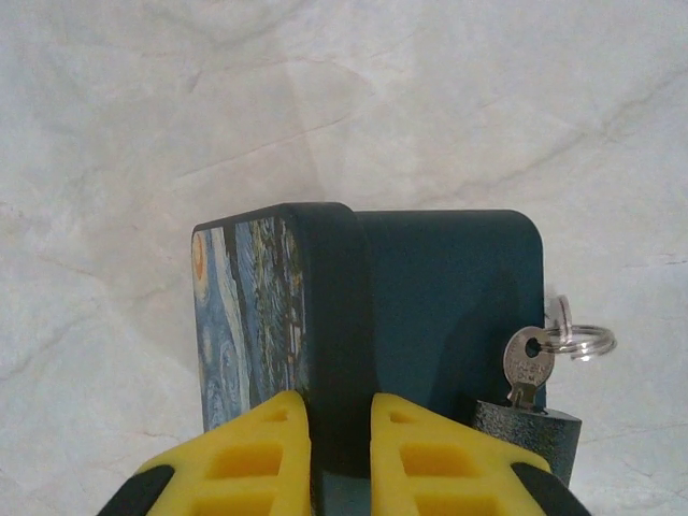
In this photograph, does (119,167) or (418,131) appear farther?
(119,167)

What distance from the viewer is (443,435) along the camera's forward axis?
2.81 inches

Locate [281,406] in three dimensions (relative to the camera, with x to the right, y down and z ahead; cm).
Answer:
(-1.1, 2.9, 8.3)

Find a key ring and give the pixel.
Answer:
(579,342)

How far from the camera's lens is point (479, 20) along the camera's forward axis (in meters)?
0.21

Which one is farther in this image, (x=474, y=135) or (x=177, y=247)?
(x=177, y=247)

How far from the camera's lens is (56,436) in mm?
261

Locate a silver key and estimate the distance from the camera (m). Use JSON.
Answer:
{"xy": [527, 364], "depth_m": 0.101}

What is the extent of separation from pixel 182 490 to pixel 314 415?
30 millimetres

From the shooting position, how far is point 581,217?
0.21m

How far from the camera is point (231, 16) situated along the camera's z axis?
9.06 inches

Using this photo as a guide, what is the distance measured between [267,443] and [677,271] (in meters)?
0.22

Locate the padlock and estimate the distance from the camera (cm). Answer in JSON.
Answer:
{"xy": [529, 433], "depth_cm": 9.6}

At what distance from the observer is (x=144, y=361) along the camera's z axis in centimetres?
24.9

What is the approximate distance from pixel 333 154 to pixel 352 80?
0.131ft

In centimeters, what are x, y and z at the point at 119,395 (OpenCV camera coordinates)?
(-13.2, 8.2, 25.3)

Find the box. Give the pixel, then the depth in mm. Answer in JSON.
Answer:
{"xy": [452, 280], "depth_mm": 102}

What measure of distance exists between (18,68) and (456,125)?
0.853 ft

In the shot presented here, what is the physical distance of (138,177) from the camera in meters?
0.24

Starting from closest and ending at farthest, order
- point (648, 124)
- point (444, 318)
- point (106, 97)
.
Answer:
1. point (444, 318)
2. point (648, 124)
3. point (106, 97)

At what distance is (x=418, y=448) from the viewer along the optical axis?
2.74 inches
